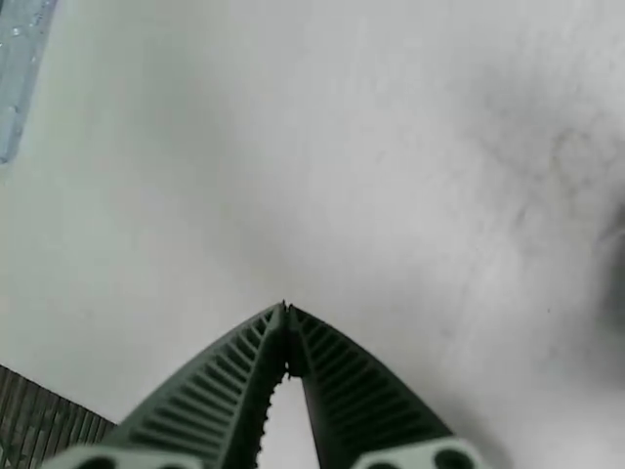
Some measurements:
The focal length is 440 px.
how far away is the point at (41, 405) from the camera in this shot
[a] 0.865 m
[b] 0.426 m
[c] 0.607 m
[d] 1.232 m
[d]
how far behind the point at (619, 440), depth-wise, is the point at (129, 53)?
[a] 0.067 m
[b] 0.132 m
[a]
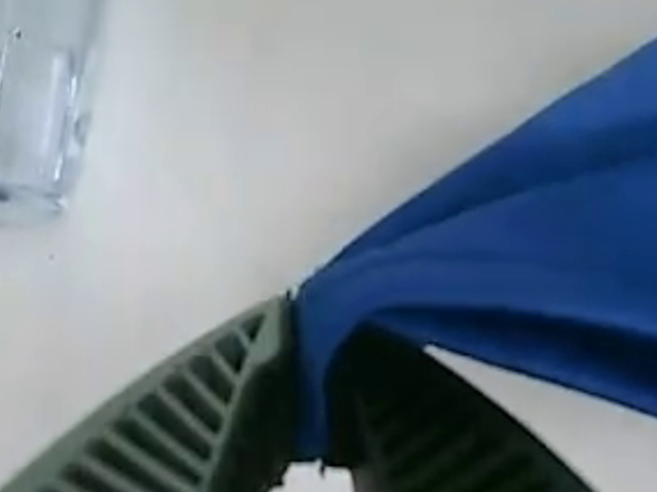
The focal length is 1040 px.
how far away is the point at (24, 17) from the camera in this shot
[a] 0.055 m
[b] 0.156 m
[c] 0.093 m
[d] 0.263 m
[d]
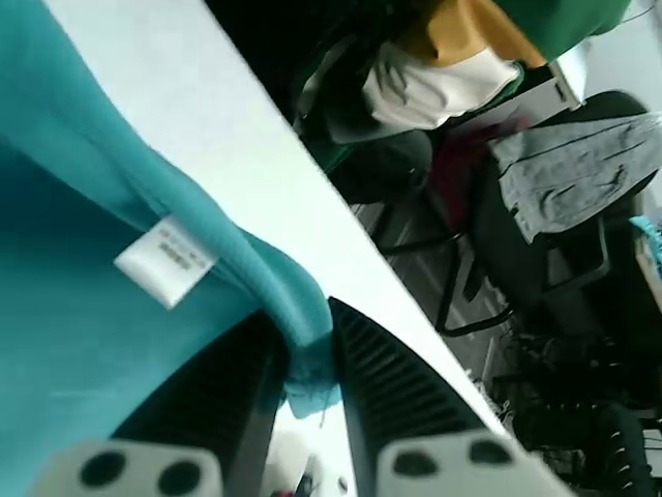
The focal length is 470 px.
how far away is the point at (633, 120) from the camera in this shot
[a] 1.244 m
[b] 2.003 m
[a]
